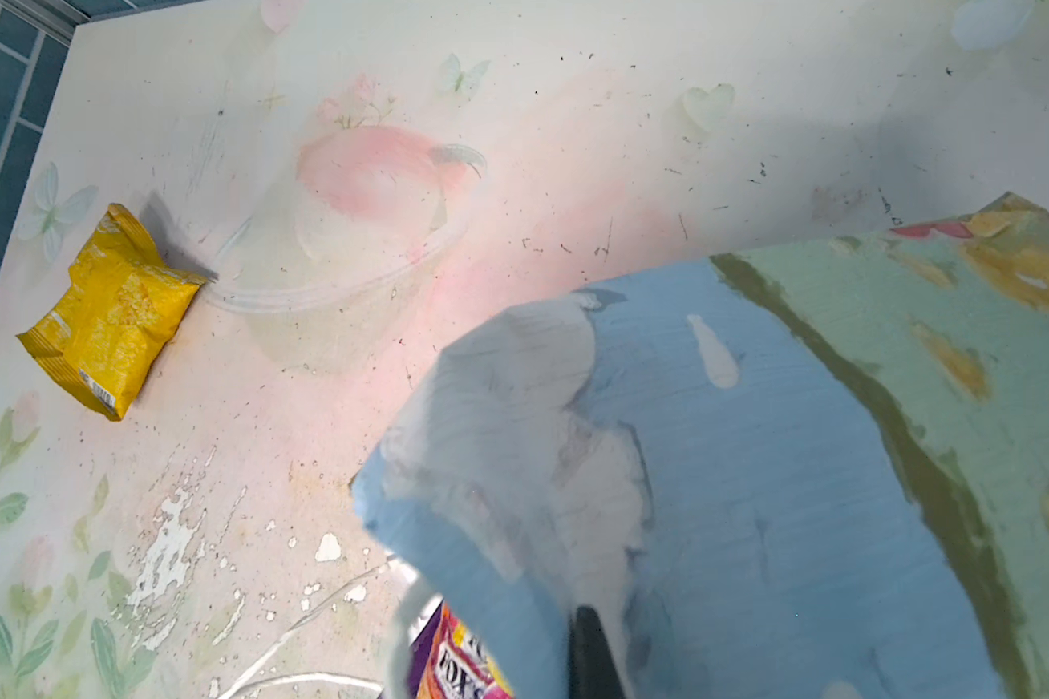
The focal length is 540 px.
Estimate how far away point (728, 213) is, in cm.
34.4
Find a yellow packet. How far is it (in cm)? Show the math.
Position in the image: (111, 322)
Endpoints: (62, 388), (157, 252)
Span in the image = sqrt((157 - 62)^2 + (388 - 252)^2) = 166 px
Physical span: about 12.8 cm
Distance = focal length * physical span / span in the image = 540 * 12.8 / 166 = 41.6 cm
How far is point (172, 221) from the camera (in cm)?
49.9
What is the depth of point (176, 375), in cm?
45.6
